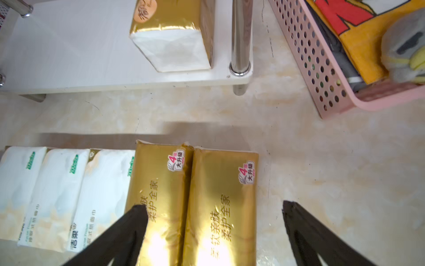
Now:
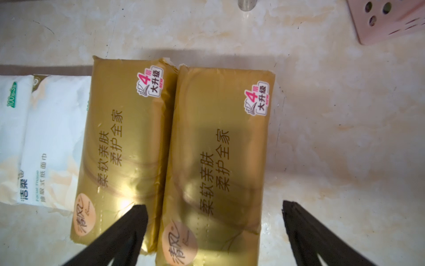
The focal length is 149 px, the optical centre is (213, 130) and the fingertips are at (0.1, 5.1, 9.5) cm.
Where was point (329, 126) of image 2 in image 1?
[307, 181]
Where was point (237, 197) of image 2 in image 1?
[237, 245]
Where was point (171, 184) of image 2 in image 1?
[190, 235]
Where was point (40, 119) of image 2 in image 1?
[92, 182]
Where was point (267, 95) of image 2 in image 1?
[254, 169]
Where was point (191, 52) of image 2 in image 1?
[201, 124]
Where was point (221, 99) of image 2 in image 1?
[223, 173]
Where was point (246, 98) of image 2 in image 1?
[239, 173]
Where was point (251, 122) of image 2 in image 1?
[244, 189]
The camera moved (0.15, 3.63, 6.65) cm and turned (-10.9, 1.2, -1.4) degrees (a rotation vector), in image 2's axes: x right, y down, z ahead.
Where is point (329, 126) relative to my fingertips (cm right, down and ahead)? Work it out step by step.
In image 1: (307, 181)
Lens distortion: small
Without the rotation = (307, 181) rotated by (10.9, -1.2, 1.4) degrees = (298, 153)
Parallax in x = 298 − 329 = -31 px
Pixels from centre = 298 − 213 = 85 px
Depth = (focal length × move right − pixels from centre × move ahead) ÷ parallax = (149 × 0.15 − 85 × 6.65) ÷ (-31) = (22.35 − 565.25) ÷ (-31) = -542.9 ÷ (-31) = 17.5 cm
Right of the camera = (x − centre x) × depth ÷ focal length = (329 − 213) × 17.5 ÷ 149 = 13.6 cm
Down from the camera = (y − centre y) × depth ÷ focal length = (126 − 130) × 17.5 ÷ 149 = -0.5 cm
Offset = (right, down, depth) − fingertips = (13.6, -0.5, 17.5) − (0.1, 5.1, 9.5) = (13.5, -5.6, 8.0) cm
Between the fingers? no
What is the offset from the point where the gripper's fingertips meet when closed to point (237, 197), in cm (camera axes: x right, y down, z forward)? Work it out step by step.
In image 1: (237, 245)
Lens distortion: small
Without the rotation = (237, 245) rotated by (10.9, -1.2, 1.4) degrees = (229, 205)
Parallax in x = 229 − 237 = -8 px, too small to triangulate
Estimated depth ≈ 11.0 cm
Right of the camera ≈ 1.8 cm
Down from the camera ≈ 4.6 cm
Offset = (right, down, depth) − fingertips = (1.8, 4.6, 11.0) − (0.1, 5.1, 9.5) = (1.7, -0.5, 1.5) cm
Between the fingers? no
